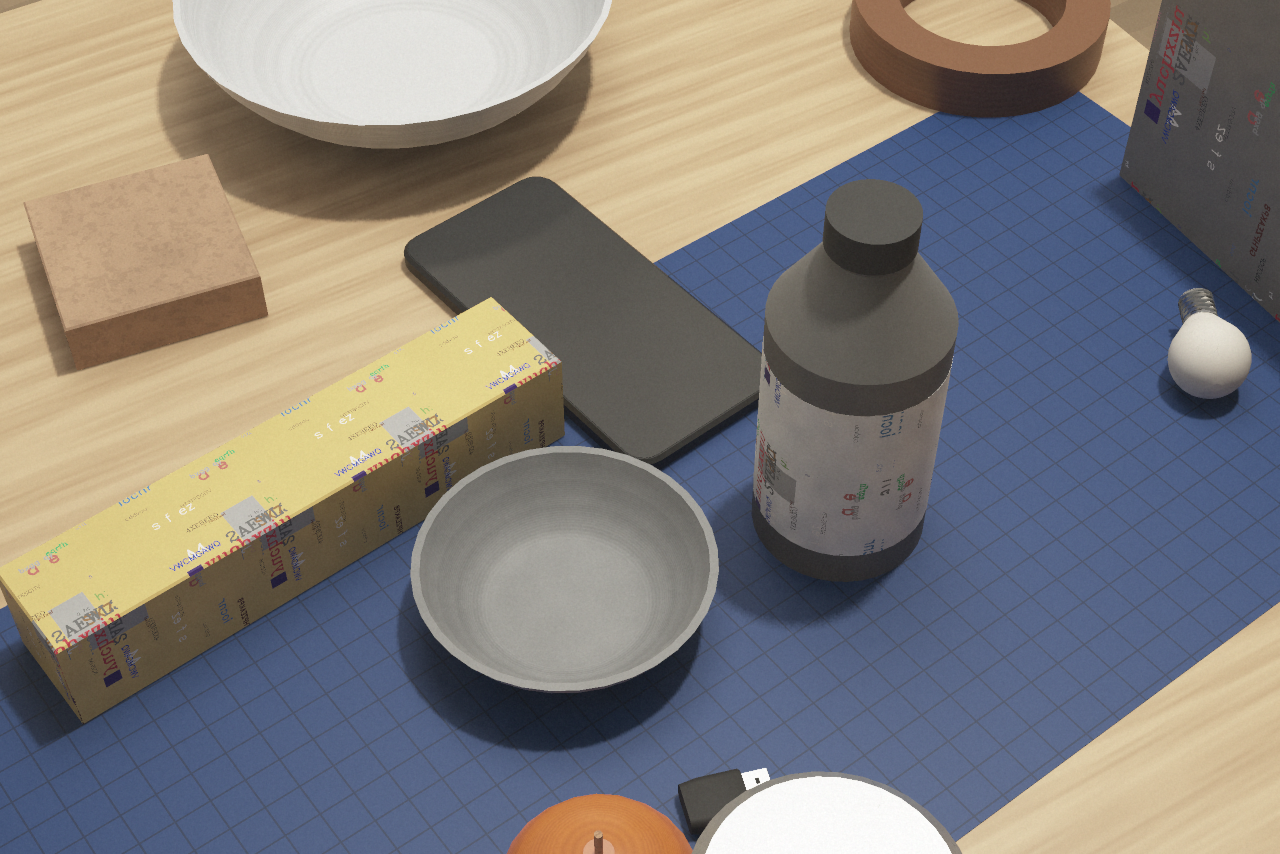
Straight-line distance, the bottle @ (x=852, y=391) to the bulb @ (x=1207, y=349)?
(A) 7.2 in (B) 1.1 in (C) 2.0 in (D) 3.8 in
-> (A)
How far is the bulb @ (x=1207, y=349) from me, looking through this camera?
(A) 58.1 in (B) 28.4 in
-> (B)
From where this photo was taken, how far away is the point at (x=857, y=389)?
(A) 43.0 in (B) 138.1 in (C) 24.0 in (D) 77.1 in
-> (C)
